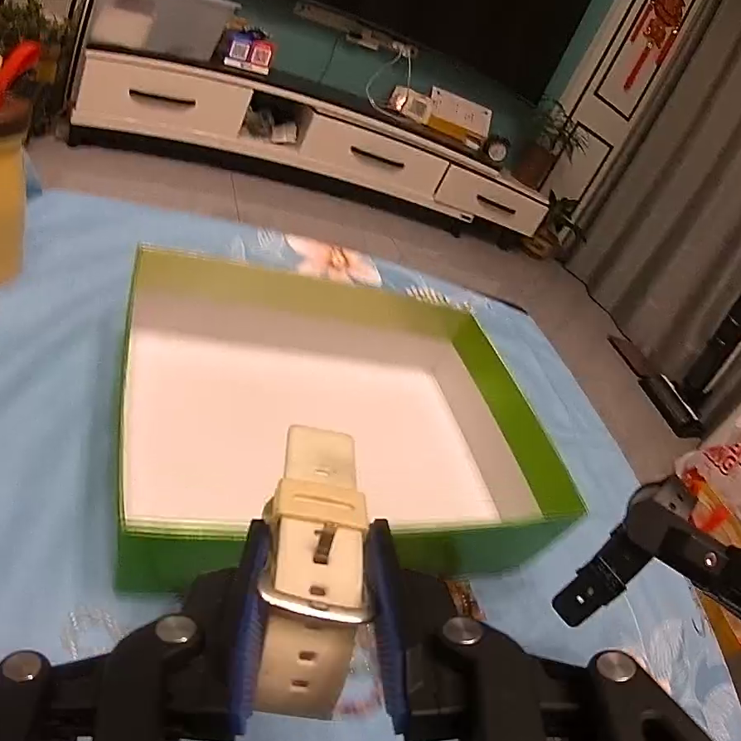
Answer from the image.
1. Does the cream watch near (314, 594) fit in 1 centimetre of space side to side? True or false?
false
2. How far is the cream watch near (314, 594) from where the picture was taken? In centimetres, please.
9.8 centimetres
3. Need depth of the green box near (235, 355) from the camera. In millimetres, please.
376 millimetres
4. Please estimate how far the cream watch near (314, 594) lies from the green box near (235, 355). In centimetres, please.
29.4 centimetres
